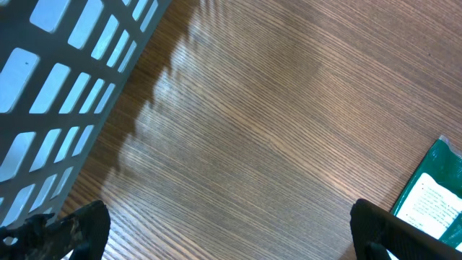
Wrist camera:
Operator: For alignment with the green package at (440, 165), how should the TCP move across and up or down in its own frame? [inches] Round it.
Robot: 9 inches to the right / 3 inches down
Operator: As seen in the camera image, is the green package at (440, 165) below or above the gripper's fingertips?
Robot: above
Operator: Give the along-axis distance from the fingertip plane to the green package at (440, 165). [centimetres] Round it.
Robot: 13 centimetres
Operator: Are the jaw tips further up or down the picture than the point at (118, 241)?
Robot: up
